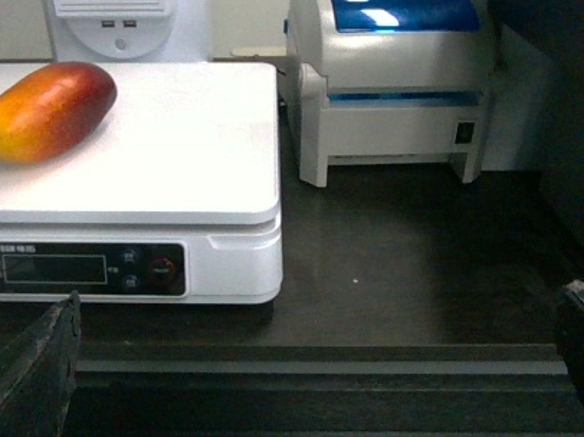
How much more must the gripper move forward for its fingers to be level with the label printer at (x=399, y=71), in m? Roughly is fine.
0.41 m
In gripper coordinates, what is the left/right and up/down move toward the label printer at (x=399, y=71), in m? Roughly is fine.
Right by 0.10 m, down by 0.10 m
